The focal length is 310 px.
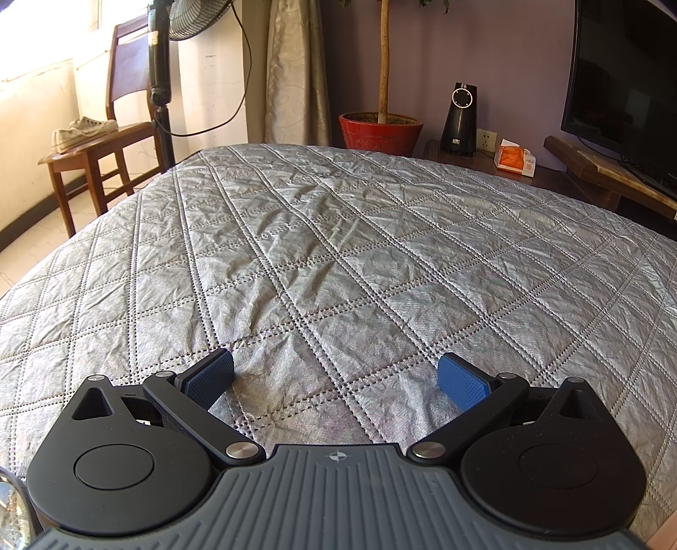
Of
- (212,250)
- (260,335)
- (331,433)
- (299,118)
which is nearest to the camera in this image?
(331,433)

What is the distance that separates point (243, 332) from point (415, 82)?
1.195m

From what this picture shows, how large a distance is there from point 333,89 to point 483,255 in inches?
44.63

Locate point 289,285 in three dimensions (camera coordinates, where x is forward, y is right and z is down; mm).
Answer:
(192, -30, 2)

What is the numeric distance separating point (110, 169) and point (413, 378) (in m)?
1.516

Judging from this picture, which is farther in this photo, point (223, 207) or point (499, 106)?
point (499, 106)

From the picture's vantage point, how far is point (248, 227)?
9.85 inches

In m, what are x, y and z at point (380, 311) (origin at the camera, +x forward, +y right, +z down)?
(0.175, 0.024, 0.016)

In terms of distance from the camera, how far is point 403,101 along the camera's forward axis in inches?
41.48

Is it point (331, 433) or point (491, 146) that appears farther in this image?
point (491, 146)

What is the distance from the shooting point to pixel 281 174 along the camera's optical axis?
0.338m

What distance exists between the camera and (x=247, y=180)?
328mm

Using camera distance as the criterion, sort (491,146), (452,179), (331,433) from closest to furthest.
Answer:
(331,433) → (452,179) → (491,146)

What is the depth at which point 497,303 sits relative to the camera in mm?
182

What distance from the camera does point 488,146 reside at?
1026mm

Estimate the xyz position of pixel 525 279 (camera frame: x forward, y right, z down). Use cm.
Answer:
(20.0, 13.6, -0.2)

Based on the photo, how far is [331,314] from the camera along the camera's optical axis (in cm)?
17.3

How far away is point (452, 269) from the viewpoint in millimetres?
209

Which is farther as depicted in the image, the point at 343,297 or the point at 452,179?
the point at 452,179

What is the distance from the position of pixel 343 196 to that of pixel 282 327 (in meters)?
0.173

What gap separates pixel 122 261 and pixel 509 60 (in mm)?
1276

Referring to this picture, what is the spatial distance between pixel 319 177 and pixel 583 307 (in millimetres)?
286

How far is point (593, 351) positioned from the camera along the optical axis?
0.146 m
